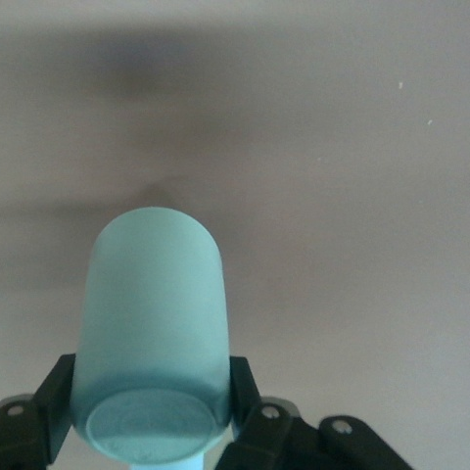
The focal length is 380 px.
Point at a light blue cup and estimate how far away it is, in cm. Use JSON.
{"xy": [150, 399], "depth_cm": 12.3}
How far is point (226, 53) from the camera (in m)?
0.20
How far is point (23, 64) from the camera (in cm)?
19.6
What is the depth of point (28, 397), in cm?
12.2
